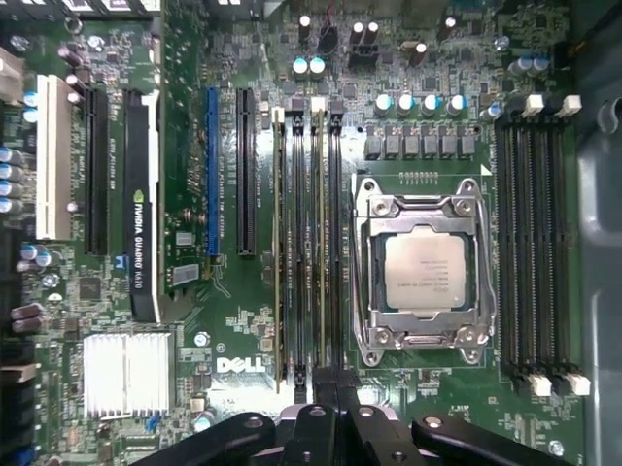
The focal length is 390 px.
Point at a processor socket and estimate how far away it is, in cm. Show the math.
Location: (423, 273)
Endpoints: (423, 195), (423, 348)
Size in pixels = 348 - 195 = 153 px
Physical size: about 8.3 cm
Distance = focal length * physical size / size in pixels = 390 * 8.3 / 153 = 21.2 cm
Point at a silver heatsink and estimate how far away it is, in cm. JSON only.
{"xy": [125, 373], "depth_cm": 19.9}
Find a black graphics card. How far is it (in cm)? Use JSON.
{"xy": [141, 215], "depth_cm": 14.2}
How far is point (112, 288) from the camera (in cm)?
21.0
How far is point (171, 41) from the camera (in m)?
0.149
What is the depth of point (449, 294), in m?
0.206
